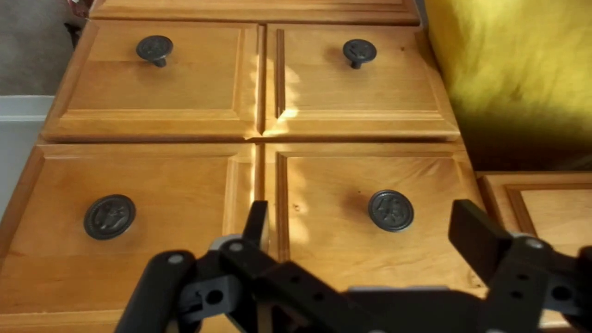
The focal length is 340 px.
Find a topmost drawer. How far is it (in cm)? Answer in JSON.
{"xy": [348, 13], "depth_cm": 36.9}
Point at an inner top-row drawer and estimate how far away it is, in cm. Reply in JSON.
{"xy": [247, 81], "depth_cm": 31.0}
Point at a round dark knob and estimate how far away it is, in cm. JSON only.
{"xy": [358, 47], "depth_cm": 30.9}
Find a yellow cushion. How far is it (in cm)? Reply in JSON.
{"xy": [512, 44], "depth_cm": 28.4}
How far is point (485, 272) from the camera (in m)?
0.13
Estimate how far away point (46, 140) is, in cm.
27.7
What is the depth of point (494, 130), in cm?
38.0
